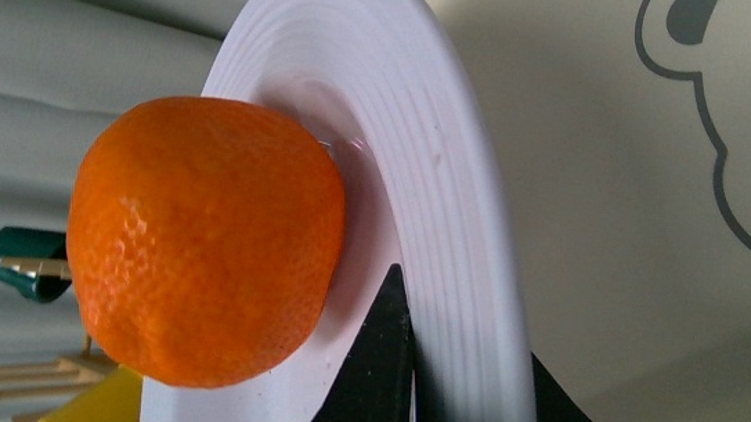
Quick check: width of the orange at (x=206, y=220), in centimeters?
6.2 centimeters
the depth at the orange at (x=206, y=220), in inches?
It's roughly 4.3 inches from the lens.
